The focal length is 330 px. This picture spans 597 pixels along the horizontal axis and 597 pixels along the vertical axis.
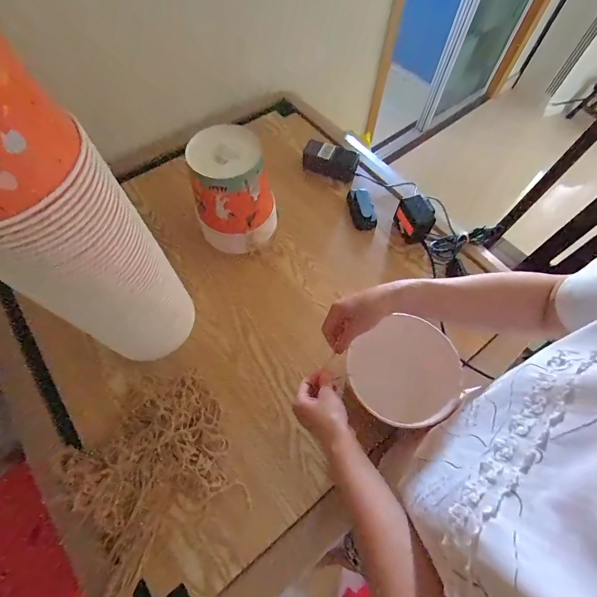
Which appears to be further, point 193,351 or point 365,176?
point 365,176

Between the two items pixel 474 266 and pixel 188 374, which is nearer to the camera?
pixel 188 374

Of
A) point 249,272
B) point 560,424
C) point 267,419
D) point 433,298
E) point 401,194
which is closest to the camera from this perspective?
point 560,424

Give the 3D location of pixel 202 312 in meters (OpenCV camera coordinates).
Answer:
(-0.188, 0.028, 0.646)

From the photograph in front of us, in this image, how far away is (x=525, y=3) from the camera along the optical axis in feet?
5.366

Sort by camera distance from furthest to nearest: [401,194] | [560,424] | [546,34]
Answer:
[546,34] > [401,194] > [560,424]

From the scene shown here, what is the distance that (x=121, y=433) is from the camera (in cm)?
52.1

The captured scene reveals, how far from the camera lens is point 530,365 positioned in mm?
321

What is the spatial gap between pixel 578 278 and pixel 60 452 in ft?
2.479

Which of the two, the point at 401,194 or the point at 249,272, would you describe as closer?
the point at 249,272

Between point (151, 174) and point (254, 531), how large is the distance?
74.6 centimetres

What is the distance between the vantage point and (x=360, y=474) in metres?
0.374

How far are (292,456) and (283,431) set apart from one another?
42 millimetres

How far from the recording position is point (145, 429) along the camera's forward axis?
0.513 meters

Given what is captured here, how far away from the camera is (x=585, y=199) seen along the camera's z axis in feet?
3.460

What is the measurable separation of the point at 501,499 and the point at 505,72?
2629 mm

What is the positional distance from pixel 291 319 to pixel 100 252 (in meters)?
0.365

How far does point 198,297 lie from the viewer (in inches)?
25.96

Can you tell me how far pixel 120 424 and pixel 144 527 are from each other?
155 millimetres

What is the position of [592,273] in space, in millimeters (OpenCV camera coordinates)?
(325, -28, 363)

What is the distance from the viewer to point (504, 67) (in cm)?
199.8

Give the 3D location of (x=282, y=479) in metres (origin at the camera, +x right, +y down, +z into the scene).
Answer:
(-0.026, 0.291, 0.527)

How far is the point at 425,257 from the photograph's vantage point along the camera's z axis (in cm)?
69.6
